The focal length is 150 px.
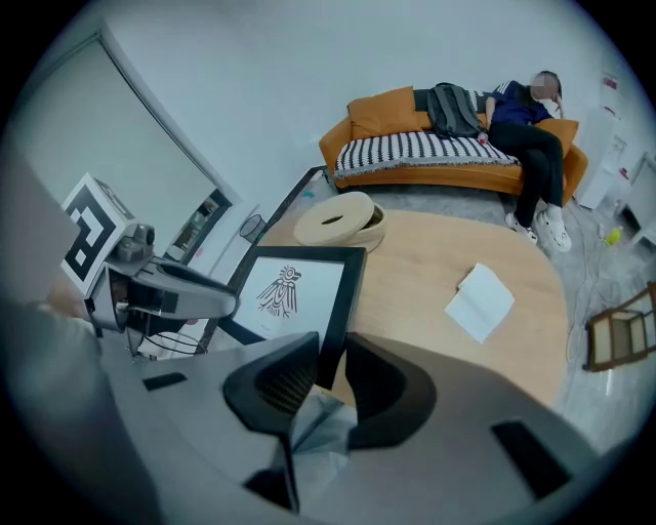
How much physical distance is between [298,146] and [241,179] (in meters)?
0.785

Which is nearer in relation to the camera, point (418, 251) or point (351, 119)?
point (418, 251)

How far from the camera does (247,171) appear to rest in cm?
109.1

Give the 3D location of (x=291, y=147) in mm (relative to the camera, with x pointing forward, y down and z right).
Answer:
(1371, -1166, -408)

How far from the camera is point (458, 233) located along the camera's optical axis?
318mm

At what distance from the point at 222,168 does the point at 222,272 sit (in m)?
0.802

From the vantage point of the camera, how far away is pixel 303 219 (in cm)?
41.9

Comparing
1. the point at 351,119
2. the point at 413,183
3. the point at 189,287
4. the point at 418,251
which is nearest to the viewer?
the point at 189,287

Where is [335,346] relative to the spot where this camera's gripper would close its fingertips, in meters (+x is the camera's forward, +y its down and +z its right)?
(0.003, 0.014, 0.011)

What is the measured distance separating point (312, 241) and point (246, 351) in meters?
0.294

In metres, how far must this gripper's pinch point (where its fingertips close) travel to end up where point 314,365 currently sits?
0.028

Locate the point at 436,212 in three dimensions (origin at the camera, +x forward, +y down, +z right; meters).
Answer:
(0.867, -0.302, 0.684)

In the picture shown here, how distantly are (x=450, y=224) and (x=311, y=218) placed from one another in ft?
1.227

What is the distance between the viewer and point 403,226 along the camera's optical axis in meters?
0.391

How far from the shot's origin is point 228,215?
1.190 metres

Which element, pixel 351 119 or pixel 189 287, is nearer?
pixel 189 287

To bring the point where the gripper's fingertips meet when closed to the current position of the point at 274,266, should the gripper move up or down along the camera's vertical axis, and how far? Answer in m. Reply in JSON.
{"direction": "up", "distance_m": 0.046}

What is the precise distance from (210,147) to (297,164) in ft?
2.979

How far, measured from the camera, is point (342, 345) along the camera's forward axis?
109 millimetres

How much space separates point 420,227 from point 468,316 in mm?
242

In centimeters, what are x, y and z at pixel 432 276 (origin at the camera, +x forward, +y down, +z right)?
(30.0, 3.8, 22.1)

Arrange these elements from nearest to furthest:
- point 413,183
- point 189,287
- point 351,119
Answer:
point 189,287
point 413,183
point 351,119

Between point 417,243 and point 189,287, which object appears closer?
point 189,287

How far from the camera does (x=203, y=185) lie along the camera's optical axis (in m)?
0.912

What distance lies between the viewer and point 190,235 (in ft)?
3.687

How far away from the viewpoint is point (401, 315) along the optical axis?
0.288 metres

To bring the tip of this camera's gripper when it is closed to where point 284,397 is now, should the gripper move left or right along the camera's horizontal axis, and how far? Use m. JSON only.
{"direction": "left", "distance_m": 0.019}
